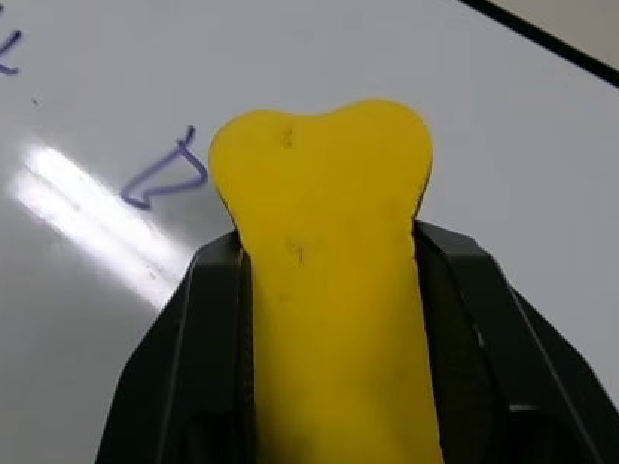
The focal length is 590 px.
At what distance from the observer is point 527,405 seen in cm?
6.4

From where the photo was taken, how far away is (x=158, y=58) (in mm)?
146

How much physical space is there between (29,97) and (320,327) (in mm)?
102

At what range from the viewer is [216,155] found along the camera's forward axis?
0.319 feet

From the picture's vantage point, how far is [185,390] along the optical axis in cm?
6.3

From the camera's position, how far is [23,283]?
0.412 feet

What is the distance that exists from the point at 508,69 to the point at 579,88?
0.064 feet

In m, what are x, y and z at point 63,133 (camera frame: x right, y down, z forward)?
(-0.060, -0.024, 0.138)

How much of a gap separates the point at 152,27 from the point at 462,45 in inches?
3.21

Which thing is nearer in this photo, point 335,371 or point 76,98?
point 335,371

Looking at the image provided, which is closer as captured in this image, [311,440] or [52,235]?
[311,440]

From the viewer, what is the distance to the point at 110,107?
14.1 cm

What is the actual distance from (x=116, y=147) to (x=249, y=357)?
3.13 inches

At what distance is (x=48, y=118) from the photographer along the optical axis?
0.139 m

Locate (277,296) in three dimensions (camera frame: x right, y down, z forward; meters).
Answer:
(-0.005, 0.009, 0.087)

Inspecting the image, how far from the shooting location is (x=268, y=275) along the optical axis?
8.8cm

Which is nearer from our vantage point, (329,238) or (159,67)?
(329,238)

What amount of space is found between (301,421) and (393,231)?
31 millimetres

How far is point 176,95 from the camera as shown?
0.143 m

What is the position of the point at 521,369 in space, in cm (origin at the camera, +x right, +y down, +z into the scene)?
(2.3, 1.5, 6.7)

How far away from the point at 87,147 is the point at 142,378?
8.7cm
